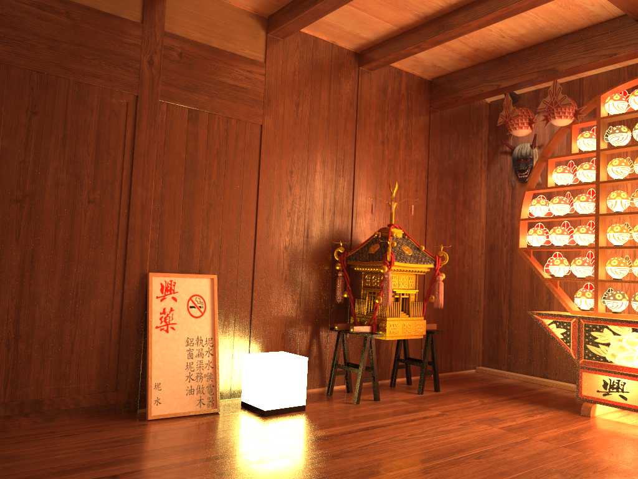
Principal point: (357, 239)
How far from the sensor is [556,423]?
3250 mm

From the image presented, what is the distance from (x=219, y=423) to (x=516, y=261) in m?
3.00

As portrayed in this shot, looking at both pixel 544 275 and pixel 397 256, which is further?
pixel 544 275

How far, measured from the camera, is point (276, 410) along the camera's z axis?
3168 millimetres

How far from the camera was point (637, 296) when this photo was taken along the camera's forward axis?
11.4ft

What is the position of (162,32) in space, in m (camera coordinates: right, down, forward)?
(-1.14, -1.22, 3.24)

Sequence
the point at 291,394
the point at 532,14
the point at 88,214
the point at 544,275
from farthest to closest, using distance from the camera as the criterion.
the point at 544,275 > the point at 532,14 > the point at 291,394 > the point at 88,214

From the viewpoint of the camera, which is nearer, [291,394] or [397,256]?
[291,394]

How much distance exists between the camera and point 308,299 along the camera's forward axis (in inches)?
152

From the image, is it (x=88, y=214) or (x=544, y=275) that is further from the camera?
(x=544, y=275)

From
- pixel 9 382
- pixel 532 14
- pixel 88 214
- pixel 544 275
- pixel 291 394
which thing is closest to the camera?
pixel 9 382

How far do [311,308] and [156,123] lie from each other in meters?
1.59

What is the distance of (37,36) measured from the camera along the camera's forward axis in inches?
111

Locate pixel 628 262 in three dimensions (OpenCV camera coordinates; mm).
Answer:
(1790, 154, 3640)

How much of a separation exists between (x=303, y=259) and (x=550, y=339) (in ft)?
7.32

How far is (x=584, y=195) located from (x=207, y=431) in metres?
2.85

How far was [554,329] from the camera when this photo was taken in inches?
148

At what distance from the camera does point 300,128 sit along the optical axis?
3860 mm

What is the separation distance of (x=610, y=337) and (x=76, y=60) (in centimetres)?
350

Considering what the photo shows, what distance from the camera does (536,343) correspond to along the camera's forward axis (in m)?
4.68

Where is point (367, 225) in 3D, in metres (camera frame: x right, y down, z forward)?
(0.08, -0.11, 4.24)

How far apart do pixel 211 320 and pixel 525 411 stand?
2053 millimetres

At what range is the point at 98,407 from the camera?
117 inches
